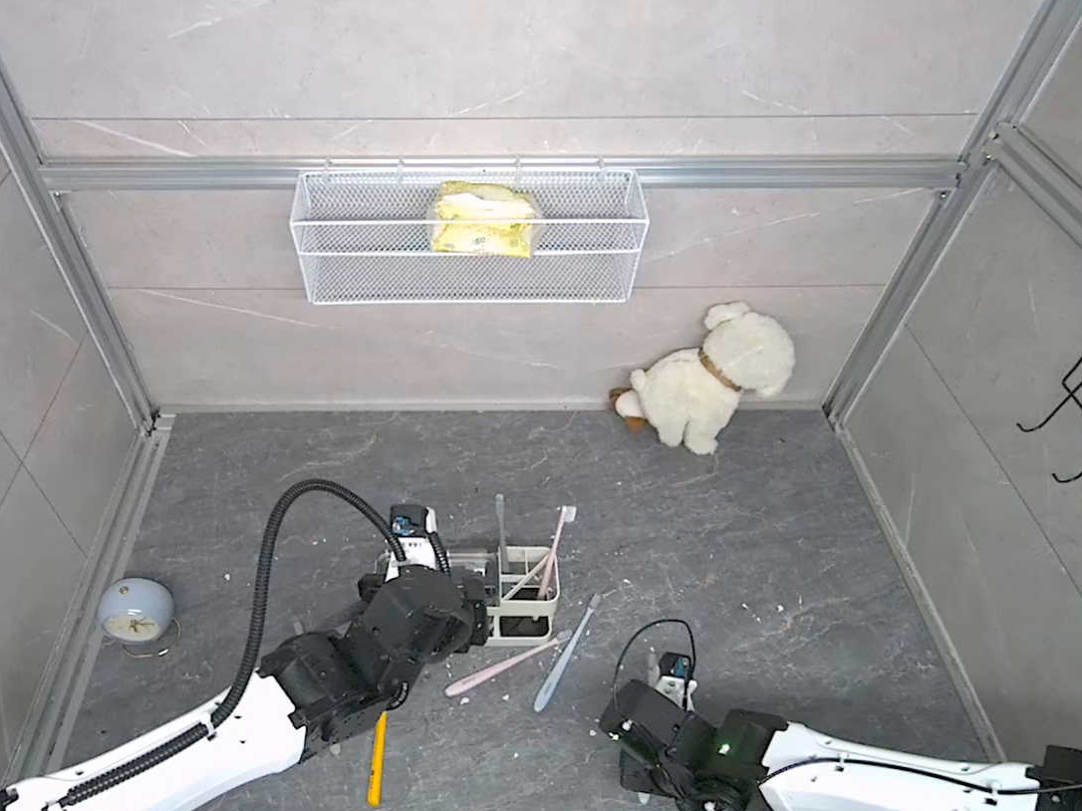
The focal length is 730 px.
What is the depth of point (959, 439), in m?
0.991
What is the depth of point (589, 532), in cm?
107.7
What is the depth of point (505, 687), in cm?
92.5
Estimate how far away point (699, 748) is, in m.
0.660
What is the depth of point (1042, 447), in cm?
85.8
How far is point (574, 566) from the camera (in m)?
1.041
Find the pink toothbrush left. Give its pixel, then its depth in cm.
(463, 683), 91.7 cm
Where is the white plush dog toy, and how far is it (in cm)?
(690, 396), 111.3 cm
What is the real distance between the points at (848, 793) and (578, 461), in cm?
68.9
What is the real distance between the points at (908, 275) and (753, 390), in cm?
26.2
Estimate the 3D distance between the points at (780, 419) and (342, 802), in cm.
91.2
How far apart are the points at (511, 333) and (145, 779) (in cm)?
85.2
